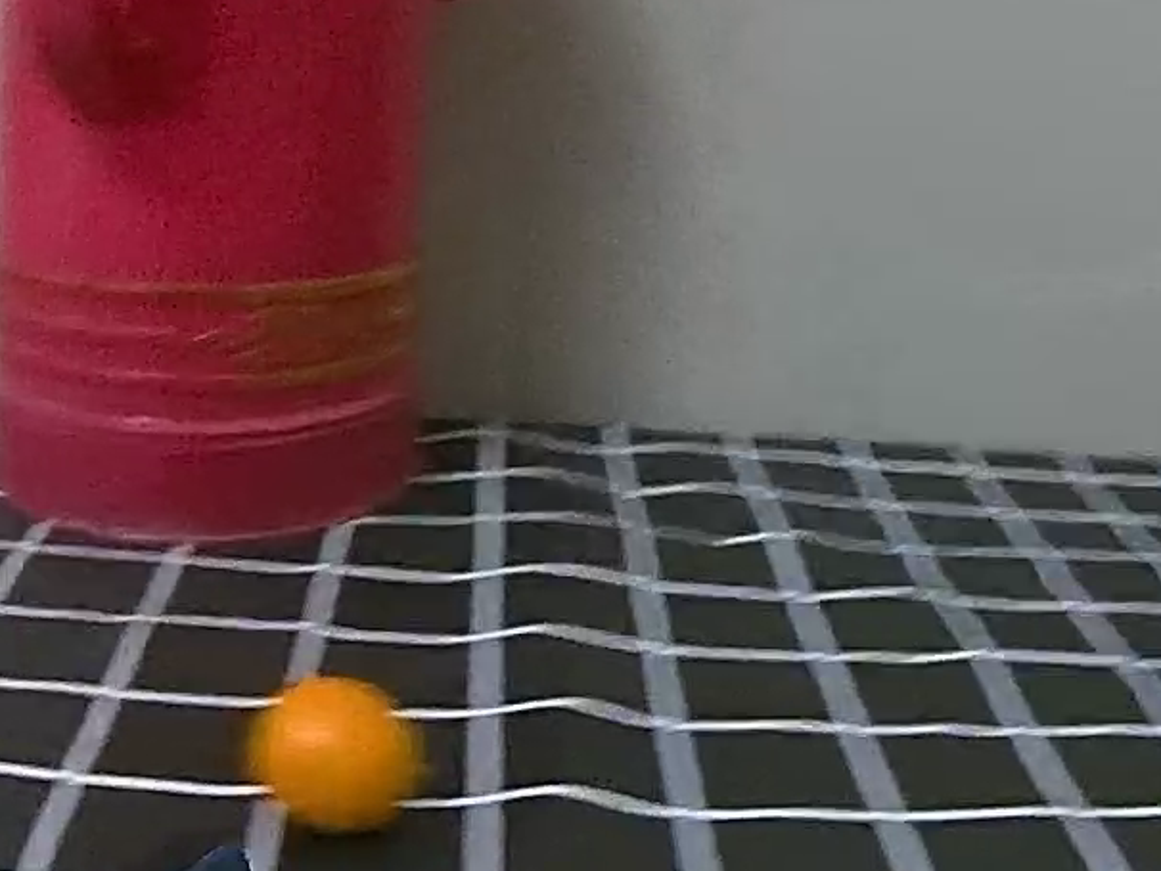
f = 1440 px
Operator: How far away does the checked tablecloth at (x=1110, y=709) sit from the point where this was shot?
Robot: Approximately 0.379 meters.
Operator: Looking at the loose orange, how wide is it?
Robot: Approximately 0.035 meters.
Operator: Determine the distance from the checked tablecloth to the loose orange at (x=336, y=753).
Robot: Approximately 0.210 meters.
